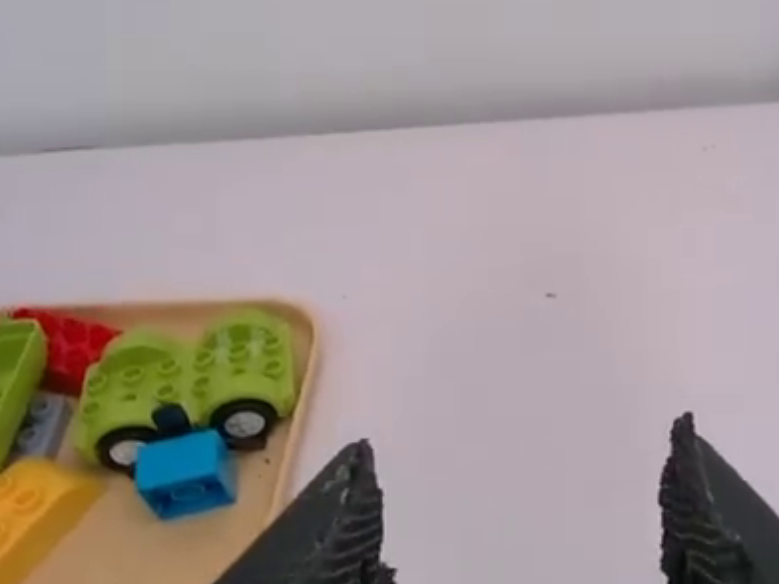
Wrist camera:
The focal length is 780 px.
shift to point the fingers at the smaller yellow block @ 4,531:
19 cm to the left / 17 cm down
Euclidean distance to the small blue block @ 188,475 from fingertips:
26 cm
forward reach from the fingertips to the smaller yellow block @ 4,531:
14 cm
